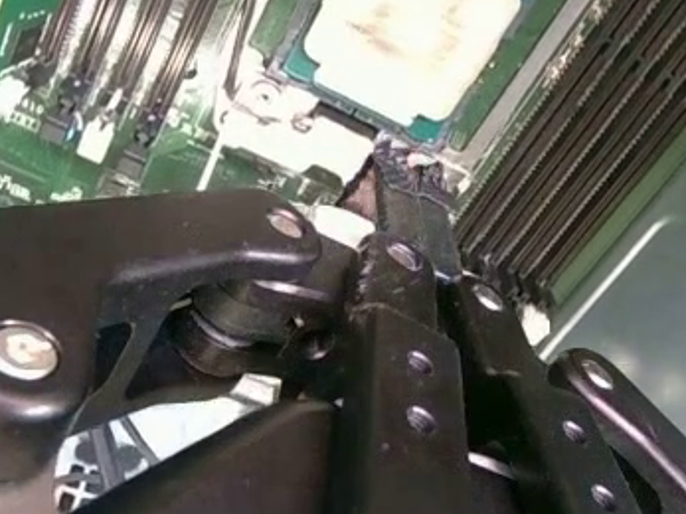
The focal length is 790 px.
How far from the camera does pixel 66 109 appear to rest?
198 mm

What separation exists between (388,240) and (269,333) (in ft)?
0.093

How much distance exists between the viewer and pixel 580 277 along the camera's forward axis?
0.790 feet

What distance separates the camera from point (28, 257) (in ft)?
0.265

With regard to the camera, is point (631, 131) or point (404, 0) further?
point (631, 131)

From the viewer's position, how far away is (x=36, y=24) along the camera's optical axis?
18.2cm

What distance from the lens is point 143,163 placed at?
0.220m

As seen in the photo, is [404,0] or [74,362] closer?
[74,362]

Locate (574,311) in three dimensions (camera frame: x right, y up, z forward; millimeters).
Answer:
(72, -17, 244)

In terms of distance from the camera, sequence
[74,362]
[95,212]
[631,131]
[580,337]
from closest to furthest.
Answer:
[74,362] → [95,212] → [631,131] → [580,337]

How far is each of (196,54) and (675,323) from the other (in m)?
0.142

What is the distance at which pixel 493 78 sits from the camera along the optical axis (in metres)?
0.205

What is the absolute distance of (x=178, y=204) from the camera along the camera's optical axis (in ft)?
0.343

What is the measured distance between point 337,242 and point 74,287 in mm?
56

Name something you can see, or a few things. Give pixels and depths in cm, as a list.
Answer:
- cpu (418, 12): 18.9 cm

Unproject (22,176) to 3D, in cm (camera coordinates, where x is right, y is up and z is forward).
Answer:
(-9.1, 2.3, 22.2)

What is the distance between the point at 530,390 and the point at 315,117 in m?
0.123

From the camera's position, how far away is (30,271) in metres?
0.079
